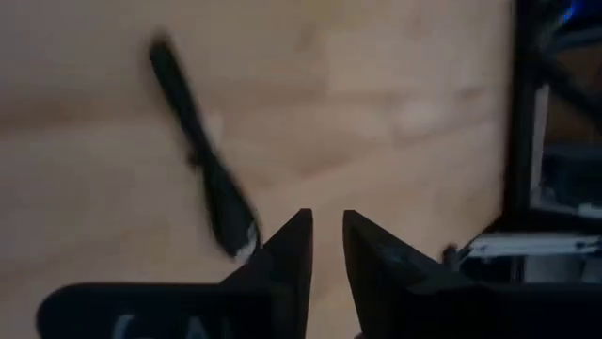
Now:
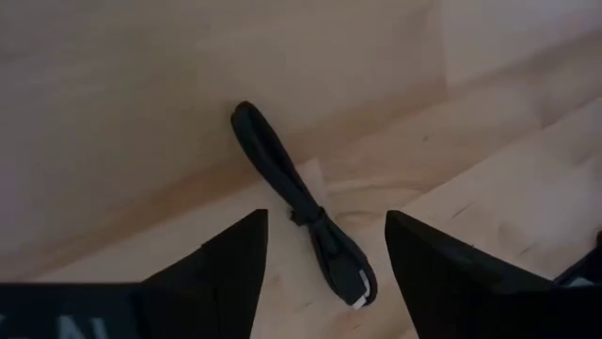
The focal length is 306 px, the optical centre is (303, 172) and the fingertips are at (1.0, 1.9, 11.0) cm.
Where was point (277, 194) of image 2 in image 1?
[183, 131]
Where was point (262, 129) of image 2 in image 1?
[176, 67]
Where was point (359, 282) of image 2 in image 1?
[244, 231]
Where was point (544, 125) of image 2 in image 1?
[396, 144]
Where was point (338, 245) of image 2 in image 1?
[230, 191]
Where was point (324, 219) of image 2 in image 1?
[217, 165]
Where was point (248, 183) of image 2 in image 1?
[155, 116]
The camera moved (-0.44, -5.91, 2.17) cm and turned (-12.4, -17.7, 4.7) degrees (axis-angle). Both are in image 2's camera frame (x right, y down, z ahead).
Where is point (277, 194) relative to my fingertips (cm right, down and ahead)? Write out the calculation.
In image 1: (183, 131)
Lens distortion: small
With the camera's turn undone = (183, 131) rotated by (12.4, 17.7, -4.7) degrees = (275, 72)
Shift in y = 72 − 194 = -122 px
Pixels from centre = 72 − 172 = -100 px
Depth = (focal length × move down − pixels from centre × move ahead) ÷ shift = (306 × (-5.91) − (-100) × 2.17) ÷ (-122) = (-1808.46 − (-217)) ÷ (-122) = -1591.46 ÷ (-122) = 13.0 cm
Right of the camera = (x − centre x) × depth ÷ focal length = (277 − 303) × 13.0 ÷ 306 = -1.1 cm
Down from the camera = (y − centre y) × depth ÷ focal length = (194 − 172) × 13.0 ÷ 306 = 0.9 cm
Offset = (right, down, depth) − fingertips = (-1.1, 0.9, 13.0) − (1.0, 1.9, 11.0) = (-2.1, -1.0, 2.0) cm
If I closed now, would that point be between the fingertips? no
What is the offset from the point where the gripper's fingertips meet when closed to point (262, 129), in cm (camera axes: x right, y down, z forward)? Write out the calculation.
In image 1: (176, 67)
Lens distortion: small
With the camera's turn undone = (176, 67) rotated by (12.4, 17.7, -4.7) degrees = (260, 6)
Shift in y = 6 − 129 = -123 px
Pixels from centre = 6 − 172 = -166 px
Depth = (focal length × move down − pixels from centre × move ahead) ÷ shift = (306 × (-5.91) − (-166) × 2.17) ÷ (-123) = (-1808.46 − (-360.22)) ÷ (-123) = -1448.24 ÷ (-123) = 11.8 cm
Right of the camera = (x − centre x) × depth ÷ focal length = (262 − 303) × 11.8 ÷ 306 = -1.6 cm
Down from the camera = (y − centre y) × depth ÷ focal length = (129 − 172) × 11.8 ÷ 306 = -1.7 cm
Offset = (right, down, depth) − fingertips = (-1.6, -1.7, 11.8) − (1.0, 1.9, 11.0) = (-2.6, -3.6, 0.8) cm
If I closed now, would that point be between the fingertips? no
